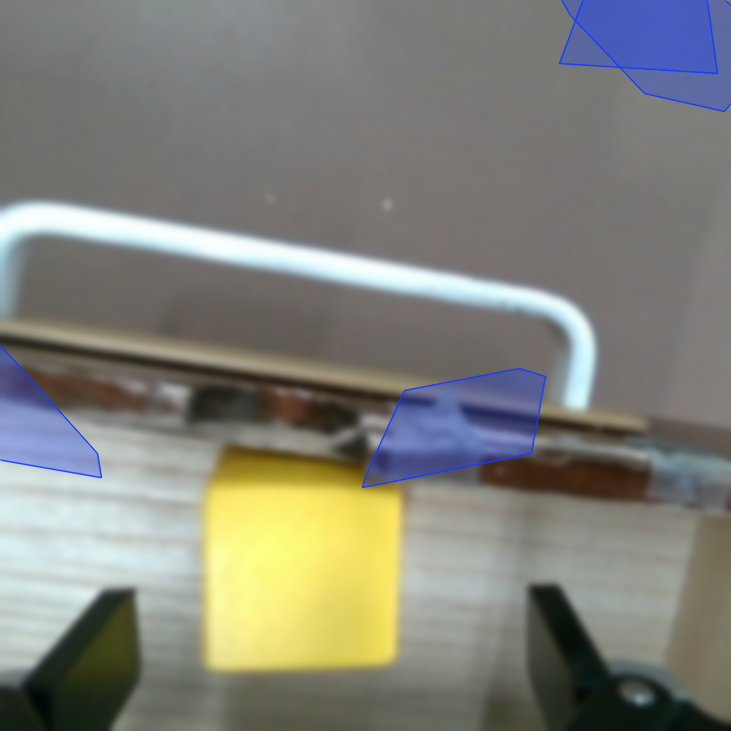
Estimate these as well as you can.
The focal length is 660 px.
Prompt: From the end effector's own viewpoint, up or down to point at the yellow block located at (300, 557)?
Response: up

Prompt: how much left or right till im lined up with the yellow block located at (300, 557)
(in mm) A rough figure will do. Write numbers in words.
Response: left by seven millimetres

